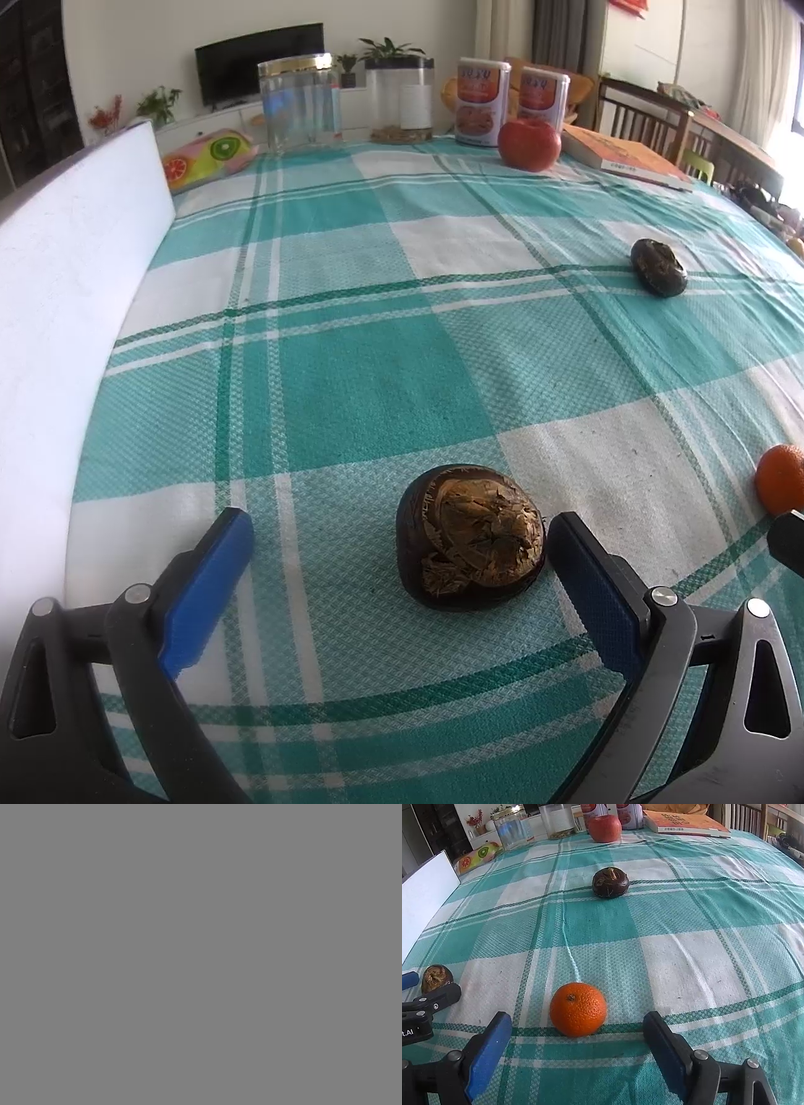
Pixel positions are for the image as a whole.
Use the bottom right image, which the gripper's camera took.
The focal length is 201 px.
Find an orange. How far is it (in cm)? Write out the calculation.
Location: (578, 1009)
Endpoints: (549, 1009), (607, 1009)
Size in pixels = 607 - 549 = 58 px
Real size ≈ 3.5 cm
Depth = focal length * real size / size in pixels = 201 * 3.5 / 58 = 12.1 cm
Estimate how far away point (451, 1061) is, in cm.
6.4
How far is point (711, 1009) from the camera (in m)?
0.112
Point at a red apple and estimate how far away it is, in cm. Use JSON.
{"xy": [605, 828], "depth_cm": 32.9}
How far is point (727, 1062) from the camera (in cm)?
8.5
